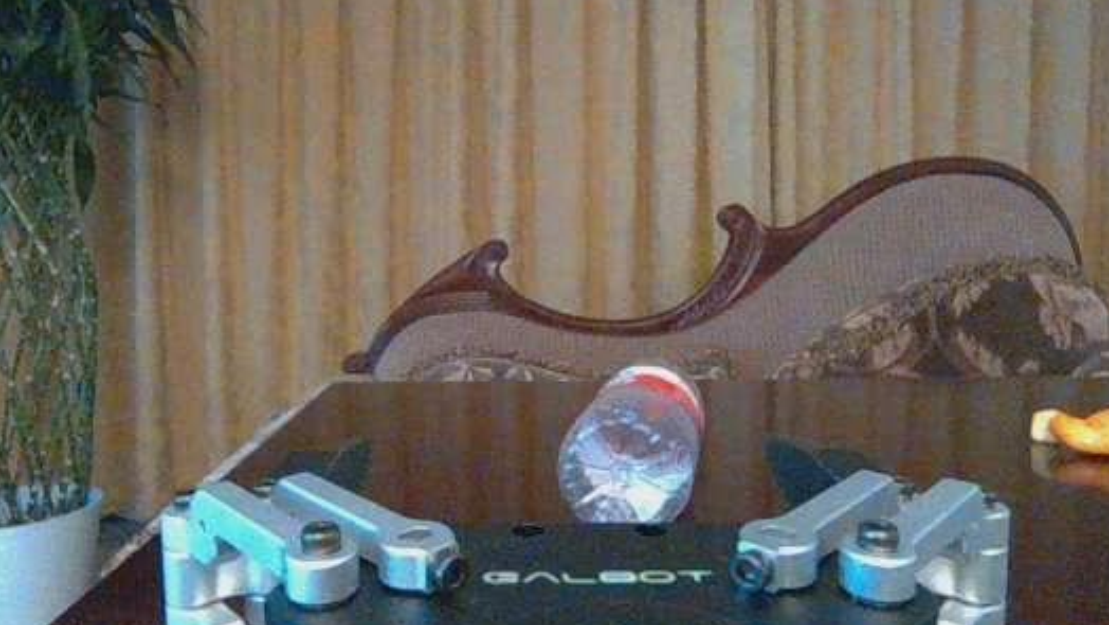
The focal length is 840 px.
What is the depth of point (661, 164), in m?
2.430
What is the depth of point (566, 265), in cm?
247.4
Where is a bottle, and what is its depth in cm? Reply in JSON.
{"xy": [635, 439], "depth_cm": 38.2}
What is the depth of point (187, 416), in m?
2.481
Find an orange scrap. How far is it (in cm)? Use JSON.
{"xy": [1107, 429], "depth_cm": 51.3}
